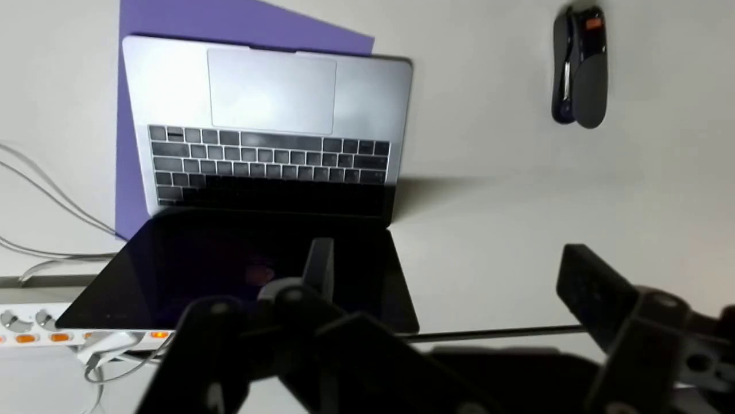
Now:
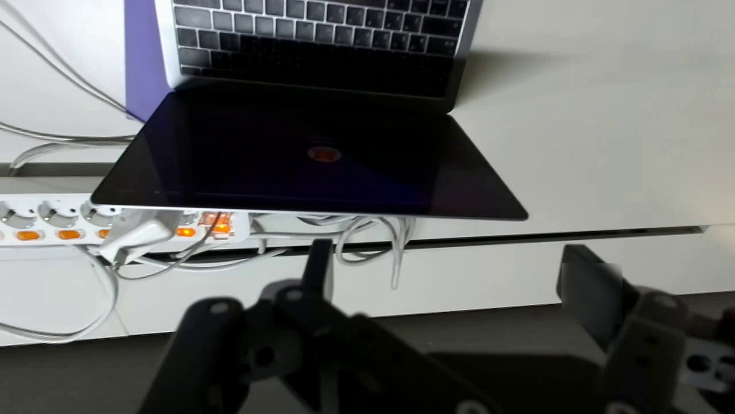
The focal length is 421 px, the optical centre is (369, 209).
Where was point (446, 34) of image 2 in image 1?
[375, 167]
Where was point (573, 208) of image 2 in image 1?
[522, 306]
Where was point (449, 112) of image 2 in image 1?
[387, 227]
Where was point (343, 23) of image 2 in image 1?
[288, 163]
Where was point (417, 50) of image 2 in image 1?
[352, 181]
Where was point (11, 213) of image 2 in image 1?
[14, 319]
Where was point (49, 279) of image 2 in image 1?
[43, 376]
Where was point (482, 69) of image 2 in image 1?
[412, 191]
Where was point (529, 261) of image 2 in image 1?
hidden
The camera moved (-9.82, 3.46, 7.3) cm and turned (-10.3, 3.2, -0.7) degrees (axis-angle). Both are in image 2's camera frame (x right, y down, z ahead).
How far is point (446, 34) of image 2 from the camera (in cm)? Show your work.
In image 1: (375, 167)
Lens distortion: small
With the camera's turn undone = (375, 167) rotated by (10.3, -3.2, 0.7) degrees = (352, 88)
Parallax in x = 352 − 446 = -94 px
Pixels from centre = 352 − 369 = -17 px
Depth = (focal length × move right − pixels from centre × move ahead) / parallax = (421 × (-9.82) − (-17) × 7.3) / (-94) = (-4134.22 − (-124.1)) / (-94) = -4010.12 / (-94) = 42.7 cm
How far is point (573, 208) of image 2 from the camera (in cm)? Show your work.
In image 1: (522, 306)
Lens distortion: small
With the camera's turn undone = (522, 306) rotated by (10.3, -3.2, 0.7) degrees = (492, 229)
Parallax in x = 492 − 573 = -81 px
Pixels from centre = 492 − 369 = 123 px
Depth = (focal length × move right − pixels from centre × move ahead) / parallax = (421 × (-9.82) − 123 × 7.3) / (-81) = (-4134.22 − 897.9) / (-81) = -5032.12 / (-81) = 62.1 cm
